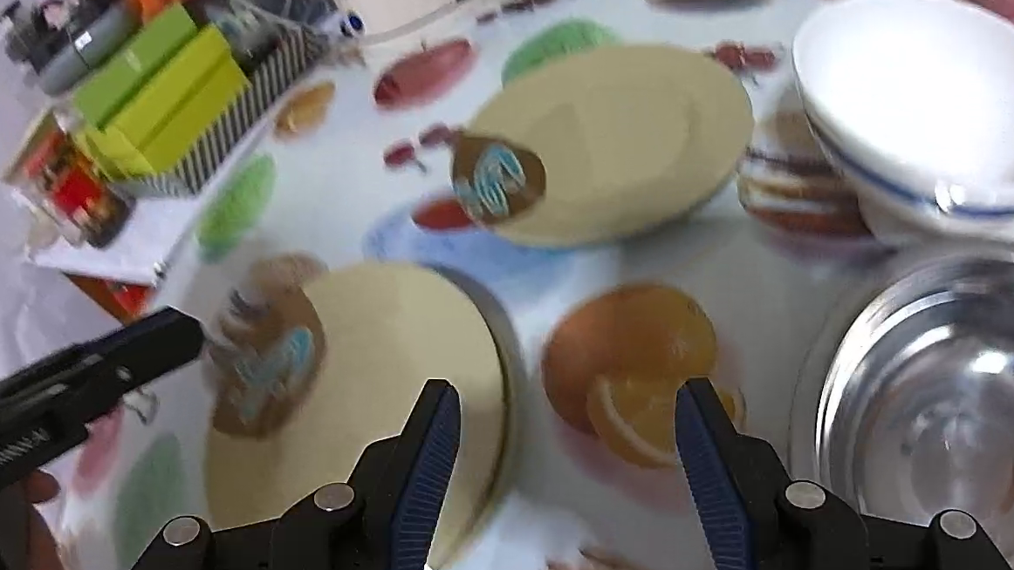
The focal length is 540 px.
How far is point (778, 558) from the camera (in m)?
0.07
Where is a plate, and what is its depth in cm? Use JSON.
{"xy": [595, 148], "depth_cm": 26.2}
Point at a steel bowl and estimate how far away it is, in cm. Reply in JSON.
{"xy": [983, 380], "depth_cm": 13.8}
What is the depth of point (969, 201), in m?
0.12
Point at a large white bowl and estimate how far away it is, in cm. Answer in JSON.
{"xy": [948, 120], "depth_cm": 16.9}
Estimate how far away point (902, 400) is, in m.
0.14
